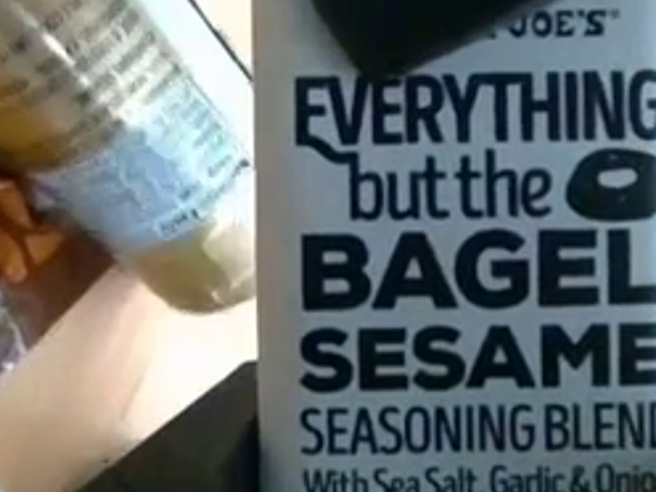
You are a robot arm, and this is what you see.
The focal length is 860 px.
which one is more distant the spot at pixel (615, 408) or the spot at pixel (194, 130)
The spot at pixel (194, 130)
which one is more distant the spot at pixel (395, 424) or the spot at pixel (46, 181)
The spot at pixel (46, 181)
which one is more distant the spot at pixel (6, 194) or the spot at pixel (138, 313)
The spot at pixel (138, 313)
